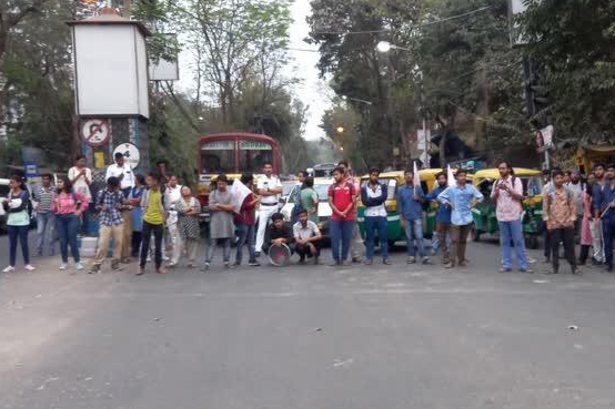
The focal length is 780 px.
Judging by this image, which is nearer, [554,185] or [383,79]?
[554,185]

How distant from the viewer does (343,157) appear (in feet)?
250

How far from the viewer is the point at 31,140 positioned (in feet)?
157

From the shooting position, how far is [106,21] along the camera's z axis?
50.9ft

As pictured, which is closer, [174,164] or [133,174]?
[133,174]

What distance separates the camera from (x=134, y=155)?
15257mm

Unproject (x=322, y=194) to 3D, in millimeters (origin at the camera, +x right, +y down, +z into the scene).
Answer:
(344, -229, 18024)

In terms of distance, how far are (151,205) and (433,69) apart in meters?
24.6

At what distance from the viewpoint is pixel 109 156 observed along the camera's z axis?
16.2 meters

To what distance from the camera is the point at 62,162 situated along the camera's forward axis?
162ft

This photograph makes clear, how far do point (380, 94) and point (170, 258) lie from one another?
102 feet

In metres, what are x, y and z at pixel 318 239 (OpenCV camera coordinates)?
(0.20, 0.67, 14.76)

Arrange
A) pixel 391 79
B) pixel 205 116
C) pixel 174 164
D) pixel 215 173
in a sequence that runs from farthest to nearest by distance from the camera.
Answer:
pixel 205 116
pixel 391 79
pixel 174 164
pixel 215 173

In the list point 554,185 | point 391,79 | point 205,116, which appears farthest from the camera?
point 205,116

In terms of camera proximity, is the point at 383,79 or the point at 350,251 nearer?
the point at 350,251

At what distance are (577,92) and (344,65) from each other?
30.5 meters

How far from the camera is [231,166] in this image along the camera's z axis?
24.3 meters

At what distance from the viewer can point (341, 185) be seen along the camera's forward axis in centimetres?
1410

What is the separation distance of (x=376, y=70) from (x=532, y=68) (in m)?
26.9

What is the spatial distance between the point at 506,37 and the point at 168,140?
48.7ft

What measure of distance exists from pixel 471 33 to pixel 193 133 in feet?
93.3

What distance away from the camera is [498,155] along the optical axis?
116ft

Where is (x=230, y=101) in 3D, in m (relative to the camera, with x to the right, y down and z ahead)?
(-4.21, -5.63, 42.87)
